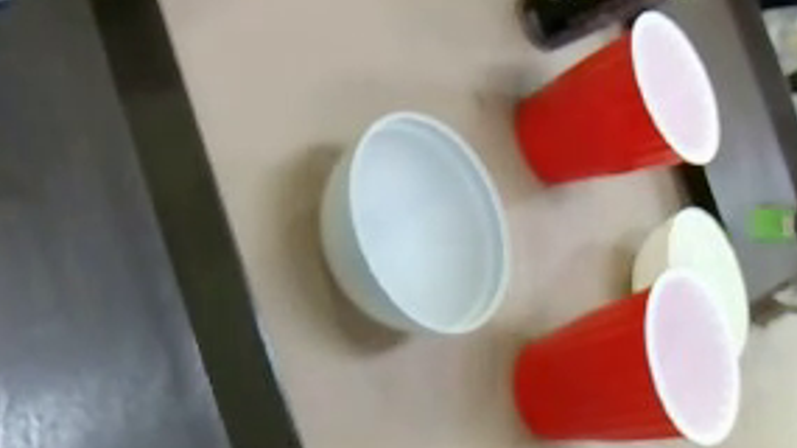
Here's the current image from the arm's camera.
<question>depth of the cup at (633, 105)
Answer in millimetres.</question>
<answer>Approximately 567mm.</answer>
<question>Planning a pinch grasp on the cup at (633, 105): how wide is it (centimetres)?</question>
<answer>Roughly 7.8cm.</answer>
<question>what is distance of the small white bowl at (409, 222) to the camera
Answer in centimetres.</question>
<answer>Roughly 55.5cm from the viewpoint.</answer>
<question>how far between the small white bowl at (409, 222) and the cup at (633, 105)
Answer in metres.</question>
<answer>Around 0.151m.</answer>
